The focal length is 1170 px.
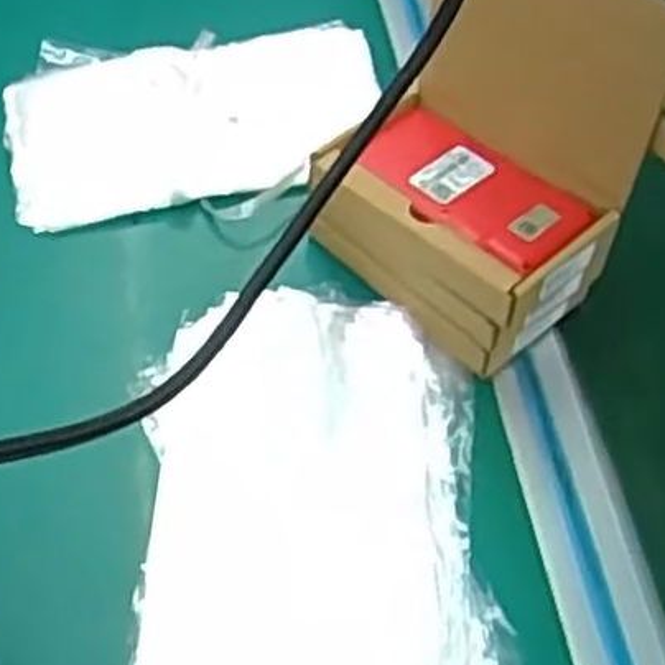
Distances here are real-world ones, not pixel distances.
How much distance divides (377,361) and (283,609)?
0.14 m

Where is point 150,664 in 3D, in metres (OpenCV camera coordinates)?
(-0.077, 0.141, 0.492)

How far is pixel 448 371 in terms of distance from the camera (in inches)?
23.35

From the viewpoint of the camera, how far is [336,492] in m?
0.54

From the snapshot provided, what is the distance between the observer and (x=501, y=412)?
0.59m

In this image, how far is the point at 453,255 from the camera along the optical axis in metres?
0.54

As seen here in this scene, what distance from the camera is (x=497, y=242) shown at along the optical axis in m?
0.55

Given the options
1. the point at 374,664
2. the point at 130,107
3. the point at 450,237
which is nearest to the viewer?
the point at 374,664

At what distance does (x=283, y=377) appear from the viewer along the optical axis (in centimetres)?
57.3

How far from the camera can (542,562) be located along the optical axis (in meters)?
0.54

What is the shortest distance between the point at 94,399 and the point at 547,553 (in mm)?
232

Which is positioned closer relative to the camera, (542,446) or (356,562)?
(356,562)

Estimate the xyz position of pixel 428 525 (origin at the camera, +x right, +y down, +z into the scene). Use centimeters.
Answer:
(4.4, 8.8, 53.5)

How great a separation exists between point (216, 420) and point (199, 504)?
0.144 ft

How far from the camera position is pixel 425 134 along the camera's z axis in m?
0.61

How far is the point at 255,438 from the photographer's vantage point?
557 millimetres

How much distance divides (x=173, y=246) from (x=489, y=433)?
19.9 cm

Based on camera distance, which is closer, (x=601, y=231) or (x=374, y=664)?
(x=374, y=664)

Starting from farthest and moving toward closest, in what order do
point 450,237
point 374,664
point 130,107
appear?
point 130,107
point 450,237
point 374,664

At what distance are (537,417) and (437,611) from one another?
12.8cm

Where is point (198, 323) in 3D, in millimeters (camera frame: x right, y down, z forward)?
(-70, -5, 605)

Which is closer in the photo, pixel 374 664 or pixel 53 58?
pixel 374 664

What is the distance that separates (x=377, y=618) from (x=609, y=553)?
12.4 cm
